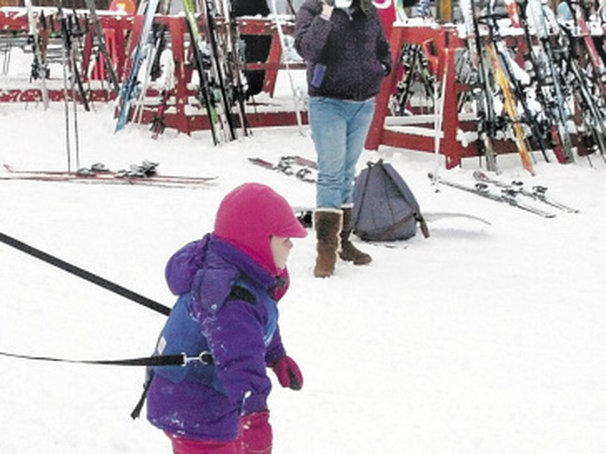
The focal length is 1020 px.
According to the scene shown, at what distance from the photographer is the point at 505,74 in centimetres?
977

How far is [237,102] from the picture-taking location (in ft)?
36.4

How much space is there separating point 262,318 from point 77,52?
12.4m

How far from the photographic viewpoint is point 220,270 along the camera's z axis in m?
2.68

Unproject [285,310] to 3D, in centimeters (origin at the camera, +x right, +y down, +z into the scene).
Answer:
(-10, 43, 532)

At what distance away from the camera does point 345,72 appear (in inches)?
236

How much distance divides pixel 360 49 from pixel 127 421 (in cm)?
299

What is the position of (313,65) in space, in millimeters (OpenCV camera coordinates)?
(55, -946, 6048)

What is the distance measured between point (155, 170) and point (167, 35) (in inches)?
119

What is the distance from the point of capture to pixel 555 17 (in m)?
10.2

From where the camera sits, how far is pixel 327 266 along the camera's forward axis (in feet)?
19.6

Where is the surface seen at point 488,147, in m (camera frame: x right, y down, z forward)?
(1.63, -0.72, 9.50)

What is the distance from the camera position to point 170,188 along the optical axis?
840 cm

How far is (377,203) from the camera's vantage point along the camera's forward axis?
22.5 ft

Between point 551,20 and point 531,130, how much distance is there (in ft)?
3.50

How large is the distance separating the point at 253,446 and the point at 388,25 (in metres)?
7.42

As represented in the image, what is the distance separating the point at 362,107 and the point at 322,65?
1.17 feet

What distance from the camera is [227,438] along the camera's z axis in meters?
2.79
